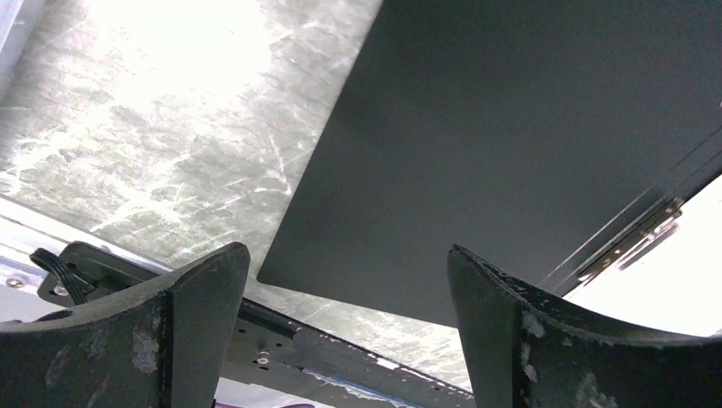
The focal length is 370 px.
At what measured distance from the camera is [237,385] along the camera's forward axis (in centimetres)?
41.2

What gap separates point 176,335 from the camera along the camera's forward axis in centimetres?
9.3

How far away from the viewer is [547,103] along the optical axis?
0.219m

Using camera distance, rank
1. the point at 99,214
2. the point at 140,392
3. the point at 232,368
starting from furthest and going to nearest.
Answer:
the point at 232,368 → the point at 99,214 → the point at 140,392

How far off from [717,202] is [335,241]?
0.962 feet

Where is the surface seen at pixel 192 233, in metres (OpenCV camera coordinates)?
(-0.122, 0.020, 0.267)

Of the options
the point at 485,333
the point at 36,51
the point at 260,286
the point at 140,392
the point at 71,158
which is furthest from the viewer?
the point at 260,286

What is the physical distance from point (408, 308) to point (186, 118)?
0.246m

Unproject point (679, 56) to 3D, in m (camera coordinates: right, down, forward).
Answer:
(0.181, -0.085, 0.205)

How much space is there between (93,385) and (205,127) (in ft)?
0.574

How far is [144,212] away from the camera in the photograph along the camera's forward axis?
0.253 m

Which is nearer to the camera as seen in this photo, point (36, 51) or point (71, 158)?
point (36, 51)

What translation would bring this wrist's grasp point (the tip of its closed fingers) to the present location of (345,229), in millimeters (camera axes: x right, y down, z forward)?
(-5, 0, 125)

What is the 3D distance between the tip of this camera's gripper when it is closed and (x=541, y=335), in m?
0.088

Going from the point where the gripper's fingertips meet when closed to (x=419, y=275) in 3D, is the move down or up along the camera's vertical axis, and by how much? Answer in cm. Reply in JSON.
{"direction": "down", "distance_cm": 4.2}

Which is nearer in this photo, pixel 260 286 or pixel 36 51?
pixel 36 51

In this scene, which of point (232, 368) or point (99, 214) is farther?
point (232, 368)

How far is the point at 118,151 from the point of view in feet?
0.725

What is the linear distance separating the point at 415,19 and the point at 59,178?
236mm

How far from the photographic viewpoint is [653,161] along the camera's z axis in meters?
0.252

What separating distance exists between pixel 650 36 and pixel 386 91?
146 mm

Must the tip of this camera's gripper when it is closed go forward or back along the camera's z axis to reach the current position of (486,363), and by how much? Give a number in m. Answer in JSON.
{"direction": "back", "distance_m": 0.047}

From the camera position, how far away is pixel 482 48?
19.6 centimetres

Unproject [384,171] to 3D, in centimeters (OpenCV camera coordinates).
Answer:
(1.6, -2.3, 24.3)

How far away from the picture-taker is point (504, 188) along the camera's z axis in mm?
259

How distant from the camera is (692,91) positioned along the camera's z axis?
220 millimetres

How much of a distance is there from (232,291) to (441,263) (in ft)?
0.683
